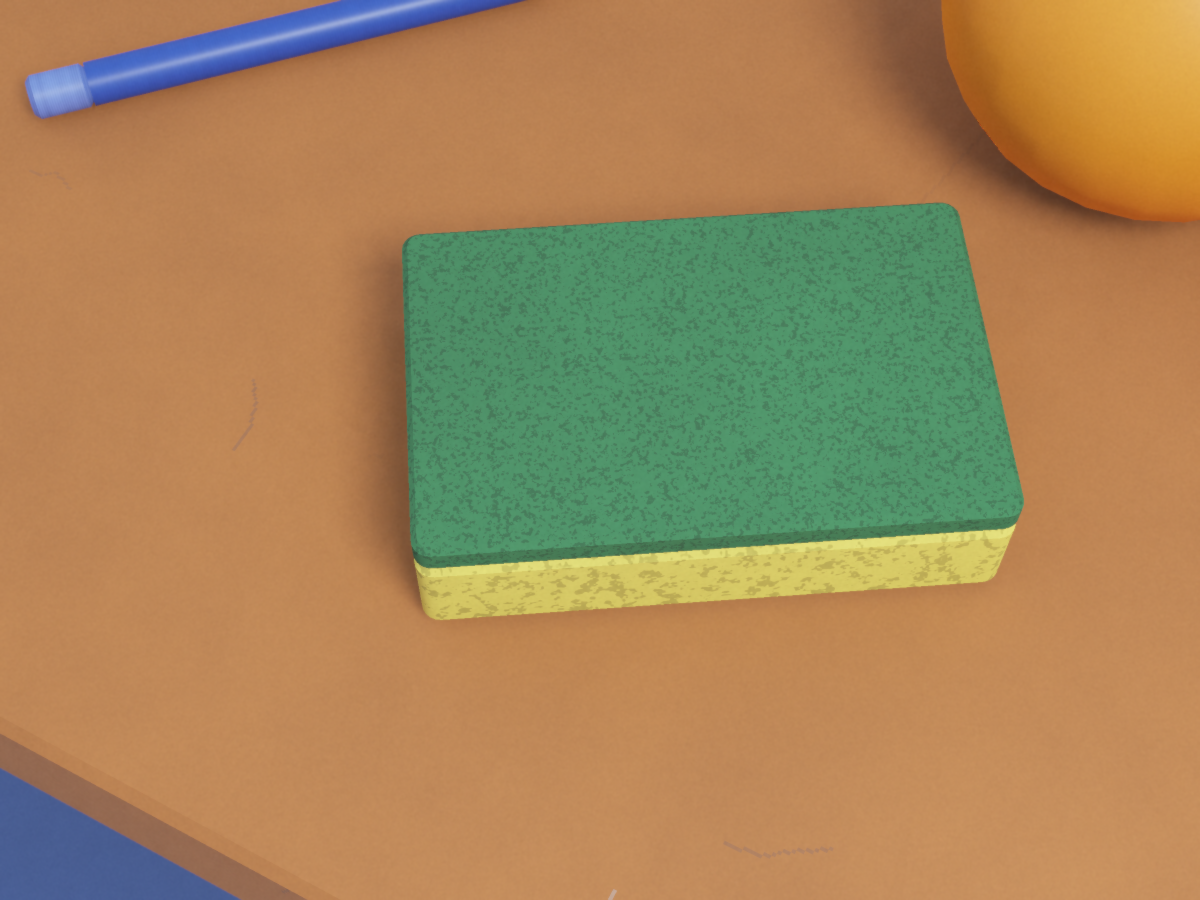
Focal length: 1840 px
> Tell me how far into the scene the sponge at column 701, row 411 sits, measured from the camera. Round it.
around 30 cm
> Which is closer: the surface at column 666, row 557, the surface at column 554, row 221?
the surface at column 666, row 557
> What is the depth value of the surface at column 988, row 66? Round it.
around 32 cm
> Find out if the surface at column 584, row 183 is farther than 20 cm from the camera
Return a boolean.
true
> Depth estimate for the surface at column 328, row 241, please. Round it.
around 35 cm
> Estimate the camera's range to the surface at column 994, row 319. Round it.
around 34 cm
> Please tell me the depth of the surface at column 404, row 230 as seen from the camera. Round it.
around 35 cm
